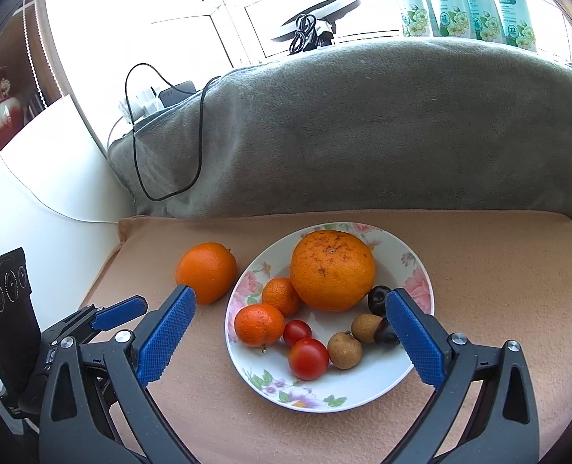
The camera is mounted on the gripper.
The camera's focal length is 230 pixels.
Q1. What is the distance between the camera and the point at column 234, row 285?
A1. 26.4 centimetres

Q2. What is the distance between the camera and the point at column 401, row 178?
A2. 20.3 centimetres

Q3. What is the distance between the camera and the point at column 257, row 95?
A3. 18.3 centimetres

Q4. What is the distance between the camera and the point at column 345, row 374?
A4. 14.7 centimetres

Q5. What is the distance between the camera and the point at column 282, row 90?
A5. 17.3 centimetres

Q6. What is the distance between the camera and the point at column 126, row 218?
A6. 45.8 centimetres

